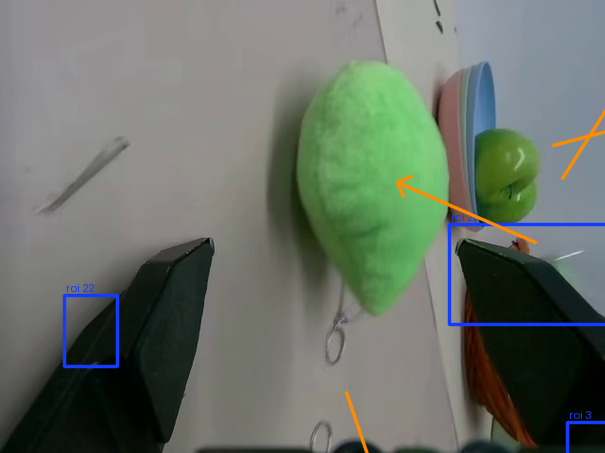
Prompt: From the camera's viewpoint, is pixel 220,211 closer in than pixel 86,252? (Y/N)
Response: N

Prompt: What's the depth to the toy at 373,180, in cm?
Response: 12.1

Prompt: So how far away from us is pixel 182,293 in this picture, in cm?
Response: 7.8

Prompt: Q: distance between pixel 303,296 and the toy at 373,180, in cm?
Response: 6.2

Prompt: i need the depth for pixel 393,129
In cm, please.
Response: 11.9

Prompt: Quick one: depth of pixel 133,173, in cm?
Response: 9.3

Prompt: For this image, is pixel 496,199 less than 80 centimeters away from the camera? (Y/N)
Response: Y

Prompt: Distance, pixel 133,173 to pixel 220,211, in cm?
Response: 3.1

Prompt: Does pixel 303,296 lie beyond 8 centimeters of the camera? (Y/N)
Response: Y

